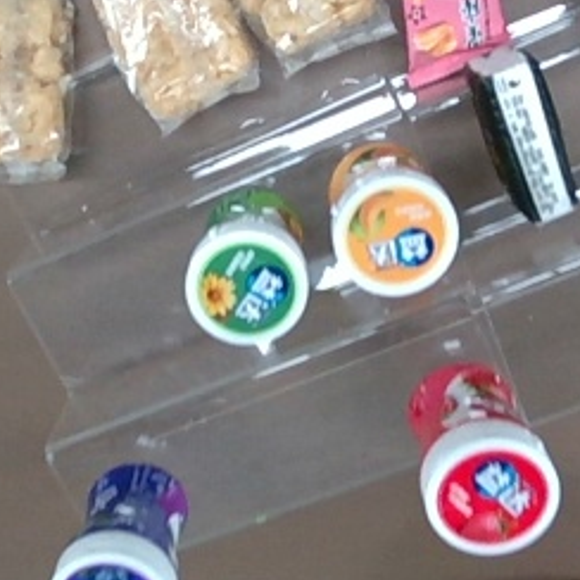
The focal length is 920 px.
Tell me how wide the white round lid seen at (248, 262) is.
54 mm.
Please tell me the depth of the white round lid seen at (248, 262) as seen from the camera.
402 mm.
